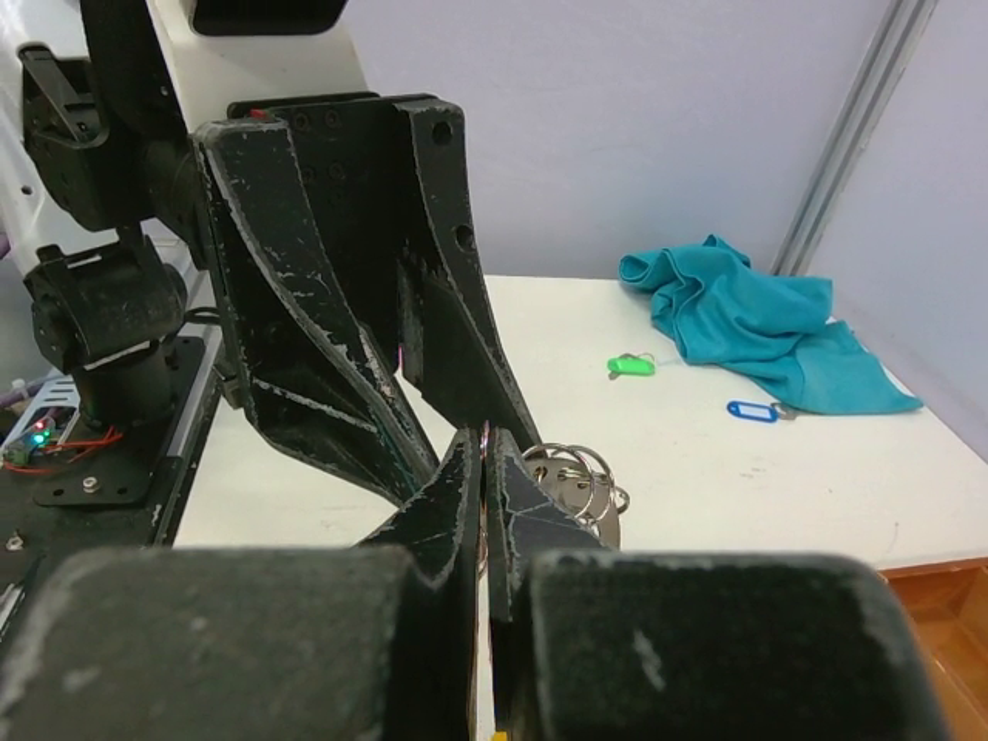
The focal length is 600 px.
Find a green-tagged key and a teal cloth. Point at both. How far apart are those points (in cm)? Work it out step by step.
Green-tagged key: pixel (629, 363), depth ≈ 61.3 cm
Teal cloth: pixel (743, 320), depth ≈ 63.8 cm
Difference in the image plane ≈ 13.6 cm
Depth difference = 63.8 - 61.3 = 2.5 cm
Straight-line distance = sqrt(difference in the image plane^2 + depth difference^2) = sqrt(13.6^2 + 2.5^2) = 13.8 cm
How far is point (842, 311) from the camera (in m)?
0.765
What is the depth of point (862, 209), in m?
0.736
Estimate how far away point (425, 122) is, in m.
0.178
